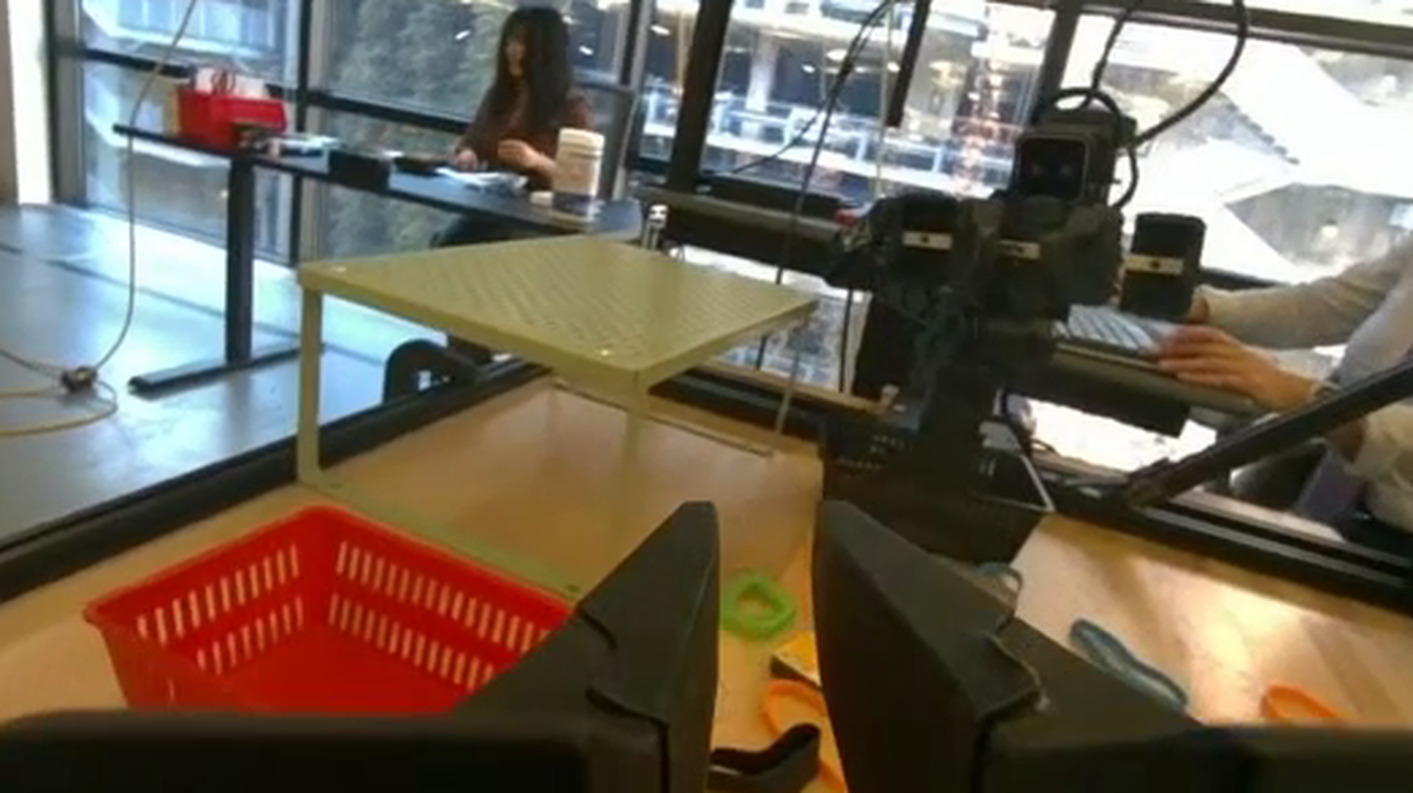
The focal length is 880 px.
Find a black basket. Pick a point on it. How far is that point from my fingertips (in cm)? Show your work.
Where the fingertips would meet: at (760, 543), depth ≈ 11.0 cm
Black basket: at (970, 515), depth ≈ 57.1 cm
Forward = object depth − fingertip depth = 57.1 − 11.0 = 46.1 cm
Right of the fingertips ≈ 18.0 cm
Down from the fingertips ≈ 6.3 cm
Distance = √(forward² + right² + down²) = √(46.1² + 18.0² + 6.3²) = 49.9 cm
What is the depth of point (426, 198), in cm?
204.2
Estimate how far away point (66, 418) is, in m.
2.34
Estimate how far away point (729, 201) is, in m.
1.16
